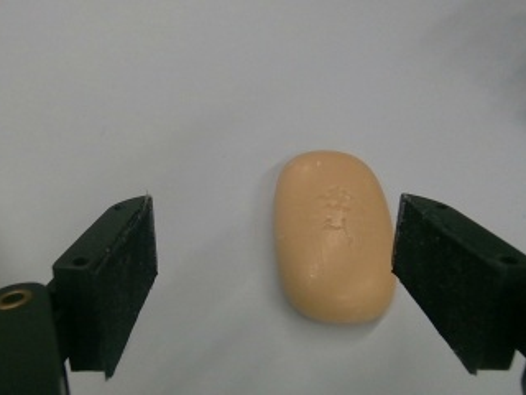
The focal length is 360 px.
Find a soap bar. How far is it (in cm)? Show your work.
Position in the image: (334, 226)
Edge pixels: (330, 151), (335, 321)
Apparent size = √((335 − 330)² + (321 − 151)²) = 170 px
Real size ≈ 8.6 cm
Distance from the camera = focal length × real size / apparent size = 360 × 8.6 / 170 = 18.2 cm
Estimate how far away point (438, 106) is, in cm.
23.8
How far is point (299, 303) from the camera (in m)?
0.16
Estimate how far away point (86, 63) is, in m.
0.26
